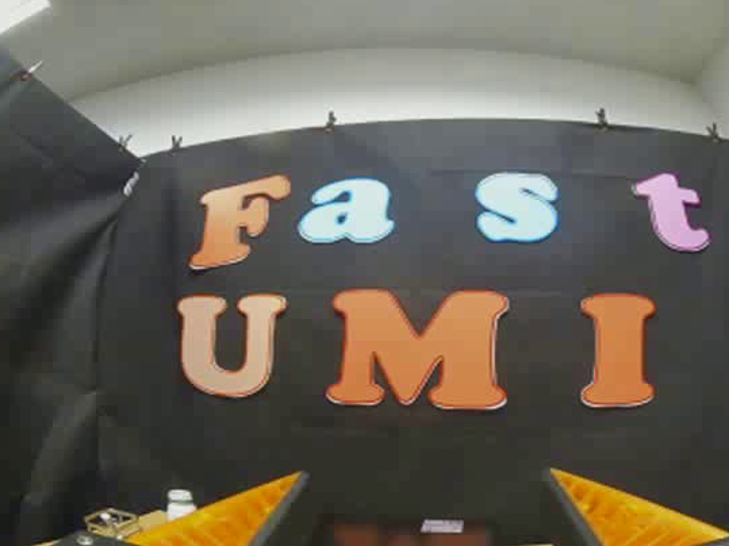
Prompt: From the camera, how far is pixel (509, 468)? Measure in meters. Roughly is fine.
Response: 0.71

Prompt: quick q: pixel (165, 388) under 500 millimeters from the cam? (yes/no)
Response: No.

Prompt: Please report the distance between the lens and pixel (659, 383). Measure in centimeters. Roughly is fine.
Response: 70

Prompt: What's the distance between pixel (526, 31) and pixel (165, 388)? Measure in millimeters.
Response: 2113

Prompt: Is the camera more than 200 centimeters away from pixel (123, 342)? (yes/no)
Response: No.

